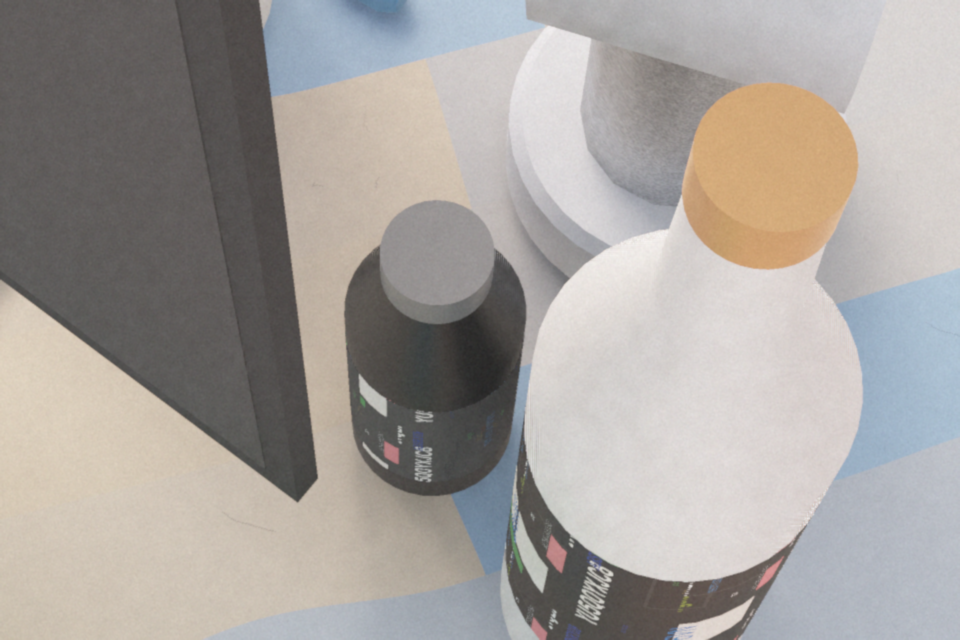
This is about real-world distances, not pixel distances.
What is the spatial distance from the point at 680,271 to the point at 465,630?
26.6cm

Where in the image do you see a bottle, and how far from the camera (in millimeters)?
(690, 394), 457 millimeters

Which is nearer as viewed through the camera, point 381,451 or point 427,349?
point 427,349

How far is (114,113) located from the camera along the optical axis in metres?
0.39

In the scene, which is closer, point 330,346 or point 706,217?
point 706,217

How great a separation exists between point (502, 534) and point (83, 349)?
146mm

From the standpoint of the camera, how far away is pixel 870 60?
747 millimetres

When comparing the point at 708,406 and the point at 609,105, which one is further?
the point at 609,105

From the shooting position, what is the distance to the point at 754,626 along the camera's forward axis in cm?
67.1

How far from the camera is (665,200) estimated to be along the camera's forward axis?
682 millimetres

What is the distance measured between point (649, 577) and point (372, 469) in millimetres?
180

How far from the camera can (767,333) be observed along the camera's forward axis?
1.433ft

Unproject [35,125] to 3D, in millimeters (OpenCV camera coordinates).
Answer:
(-86, -38, 424)

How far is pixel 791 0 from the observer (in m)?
0.55

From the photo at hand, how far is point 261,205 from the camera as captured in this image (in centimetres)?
38.2

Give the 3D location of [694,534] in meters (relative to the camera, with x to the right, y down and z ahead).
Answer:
(0.048, 0.048, 0.487)

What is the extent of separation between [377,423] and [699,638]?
0.388ft

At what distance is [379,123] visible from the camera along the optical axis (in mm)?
732
